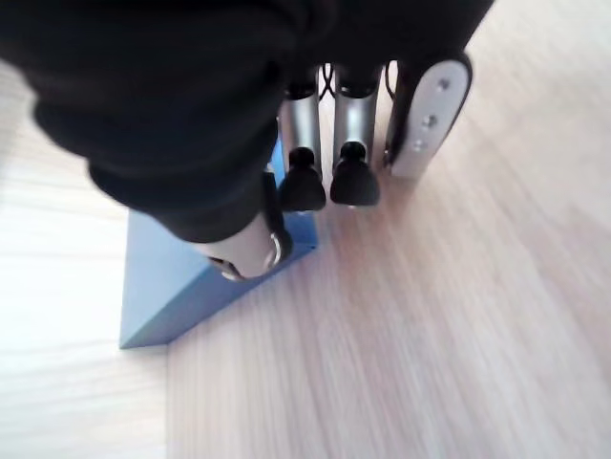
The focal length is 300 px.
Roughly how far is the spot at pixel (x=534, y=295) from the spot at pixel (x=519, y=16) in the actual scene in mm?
~128 mm
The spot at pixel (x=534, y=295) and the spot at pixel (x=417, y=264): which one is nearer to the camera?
the spot at pixel (x=534, y=295)
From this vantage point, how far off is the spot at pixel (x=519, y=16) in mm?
~137 mm
